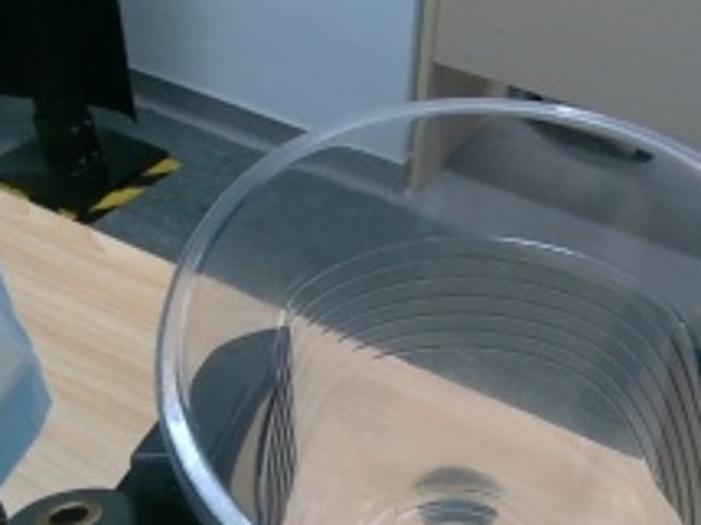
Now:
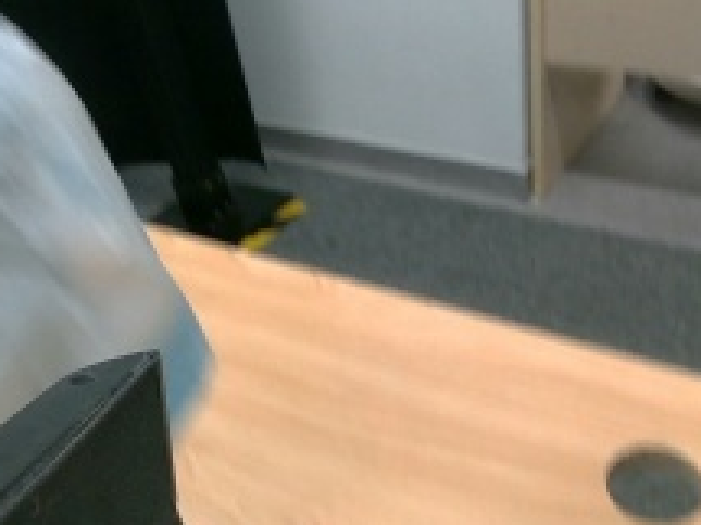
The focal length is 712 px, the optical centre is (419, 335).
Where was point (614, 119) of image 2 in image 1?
[493, 126]
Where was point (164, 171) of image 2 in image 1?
[26, 105]
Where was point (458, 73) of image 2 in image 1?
[347, 57]
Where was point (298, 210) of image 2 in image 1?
[169, 169]
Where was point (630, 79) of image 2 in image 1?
[513, 91]
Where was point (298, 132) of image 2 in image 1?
[180, 86]
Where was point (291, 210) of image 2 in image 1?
[163, 168]
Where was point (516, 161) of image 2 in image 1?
[396, 152]
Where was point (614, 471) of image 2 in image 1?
[422, 479]
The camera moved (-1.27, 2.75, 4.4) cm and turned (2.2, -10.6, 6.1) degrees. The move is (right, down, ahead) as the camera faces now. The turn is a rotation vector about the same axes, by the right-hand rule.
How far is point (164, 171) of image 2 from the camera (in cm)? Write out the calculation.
Same point in image 1: (26, 105)
Lens distortion: small
Corrected for the turn = (26, 105) rotated by (-2.2, 10.6, -6.1) degrees = (168, 184)
Disparity in y = 184 − 171 = 13 px
Pixels from centre = 184 − 335 = -151 px
Depth = (focal length × move down − pixels from centre × move ahead) / disparity = (712 × 2.75 − (-151) × 4.4) / 13 = (1958 − (-664.4)) / 13 = 2622.4 / 13 = 201.7 cm
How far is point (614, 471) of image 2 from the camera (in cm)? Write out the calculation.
Same point in image 1: (422, 479)
Lens distortion: small
Corrected for the turn = (422, 479) rotated by (-2.2, 10.6, -6.1) degrees = (573, 503)
Disparity in x = 573 − 614 = -41 px
Pixels from centre = 573 − 419 = 154 px
Depth = (focal length × move right − pixels from centre × move ahead) / disparity = (712 × (-1.27) − 154 × 4.4) / (-41) = (-904.24 − 677.6) / (-41) = -1581.84 / (-41) = 38.6 cm
